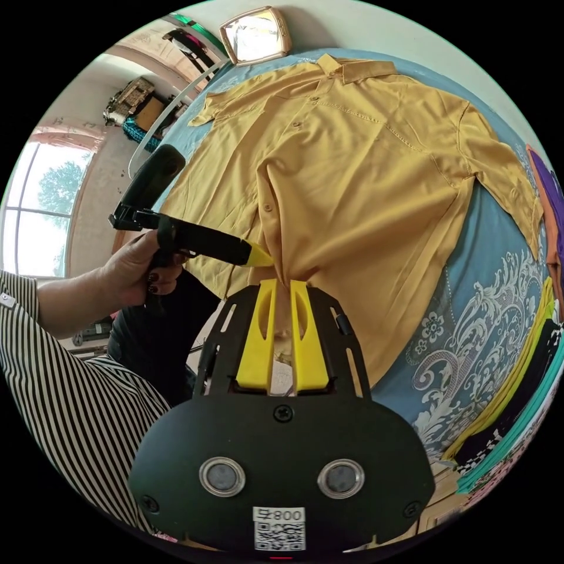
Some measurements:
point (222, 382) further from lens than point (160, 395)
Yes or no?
no
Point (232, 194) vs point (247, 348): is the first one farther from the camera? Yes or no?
yes
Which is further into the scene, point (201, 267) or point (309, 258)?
point (201, 267)
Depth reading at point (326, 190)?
22.2 cm
